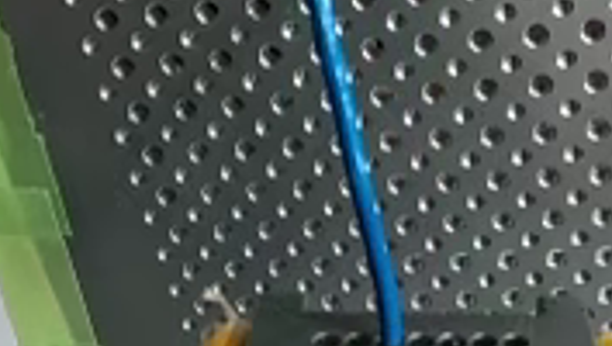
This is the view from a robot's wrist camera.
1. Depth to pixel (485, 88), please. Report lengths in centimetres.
38.8 cm
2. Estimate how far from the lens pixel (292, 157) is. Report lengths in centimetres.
42.0 cm
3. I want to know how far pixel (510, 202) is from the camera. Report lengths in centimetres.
40.8 cm
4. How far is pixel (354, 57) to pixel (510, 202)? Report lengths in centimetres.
8.6 cm
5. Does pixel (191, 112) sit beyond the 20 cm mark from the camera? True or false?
true
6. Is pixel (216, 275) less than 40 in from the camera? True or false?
true
